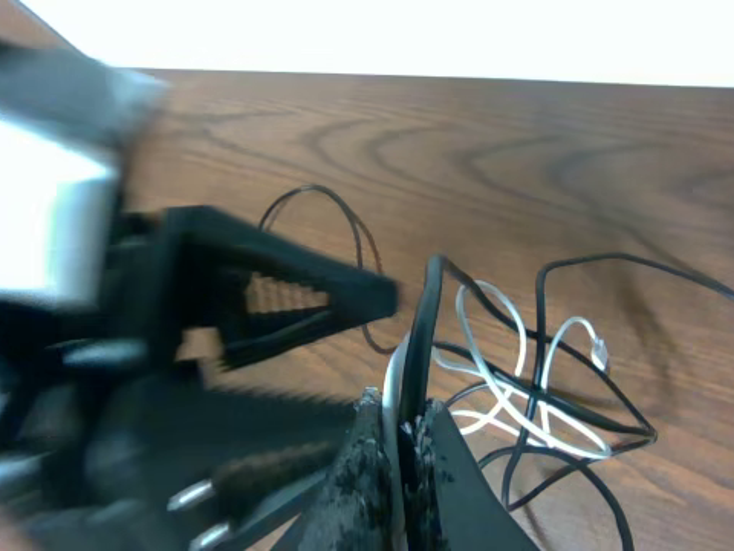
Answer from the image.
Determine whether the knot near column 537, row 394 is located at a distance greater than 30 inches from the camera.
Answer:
Nope.
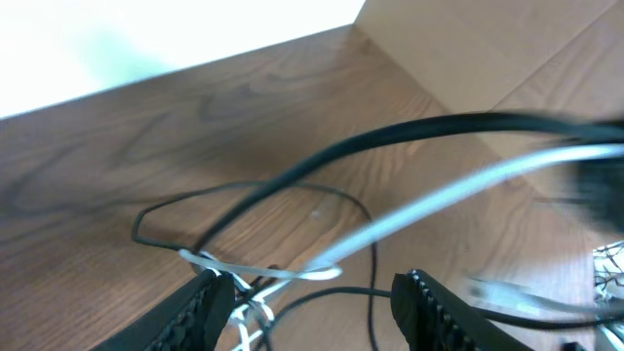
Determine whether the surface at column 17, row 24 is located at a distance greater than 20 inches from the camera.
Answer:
Nope.
